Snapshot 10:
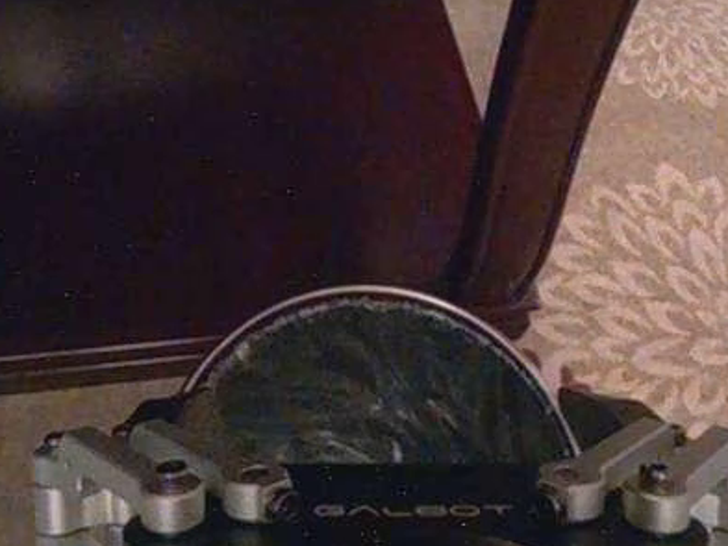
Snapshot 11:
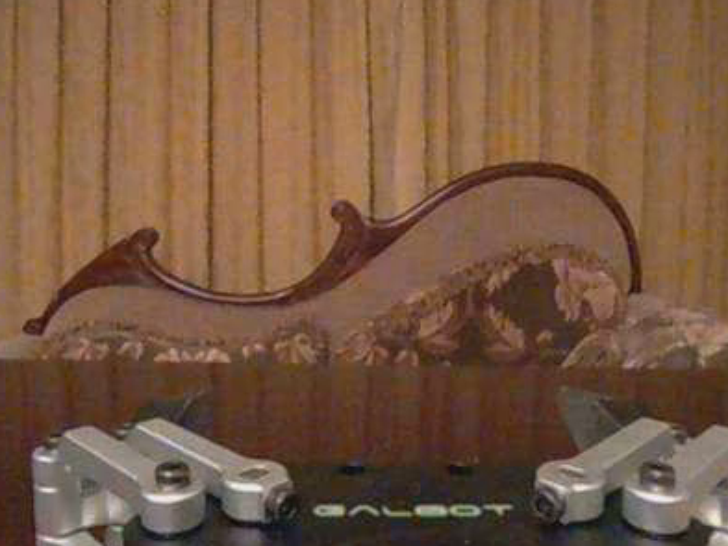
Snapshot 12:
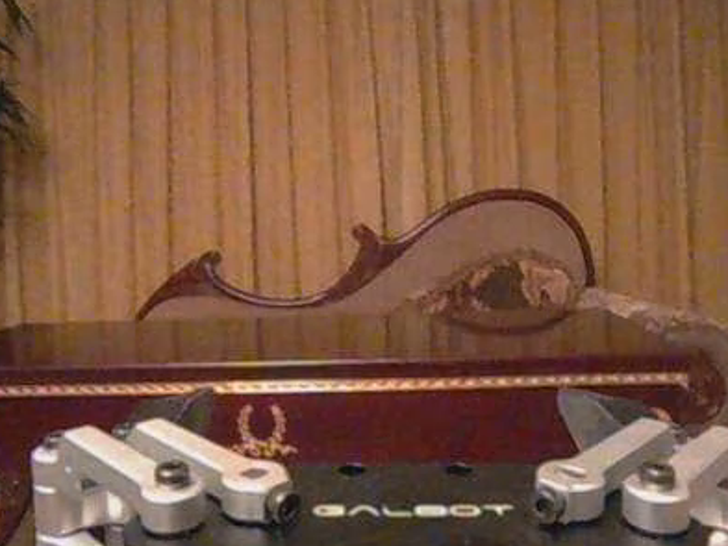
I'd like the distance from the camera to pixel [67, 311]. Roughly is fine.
126 inches.
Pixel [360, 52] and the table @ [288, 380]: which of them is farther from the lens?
Pixel [360, 52].
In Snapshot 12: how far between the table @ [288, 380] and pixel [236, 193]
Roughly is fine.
88 inches.
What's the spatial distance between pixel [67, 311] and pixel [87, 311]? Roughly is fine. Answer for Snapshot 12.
4 inches.
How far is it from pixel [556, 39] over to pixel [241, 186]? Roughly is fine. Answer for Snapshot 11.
47 inches.
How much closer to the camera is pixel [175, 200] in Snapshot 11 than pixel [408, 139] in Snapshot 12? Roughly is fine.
22 inches.
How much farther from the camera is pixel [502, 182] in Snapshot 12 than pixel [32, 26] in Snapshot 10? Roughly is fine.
95 inches.
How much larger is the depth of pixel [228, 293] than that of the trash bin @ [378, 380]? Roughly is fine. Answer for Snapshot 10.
6 inches.
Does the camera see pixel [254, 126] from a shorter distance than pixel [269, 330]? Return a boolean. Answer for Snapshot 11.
False
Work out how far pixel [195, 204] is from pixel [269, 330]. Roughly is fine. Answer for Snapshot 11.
32 inches.
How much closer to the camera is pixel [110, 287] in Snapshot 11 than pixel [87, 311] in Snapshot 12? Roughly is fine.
45 inches.
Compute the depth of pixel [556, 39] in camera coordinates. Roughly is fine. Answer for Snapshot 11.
97 inches.
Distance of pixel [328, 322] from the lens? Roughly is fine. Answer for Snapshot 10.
17 inches.
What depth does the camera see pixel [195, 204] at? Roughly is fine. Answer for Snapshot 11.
99 inches.
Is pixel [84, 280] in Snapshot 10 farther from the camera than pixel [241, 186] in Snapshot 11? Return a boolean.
False
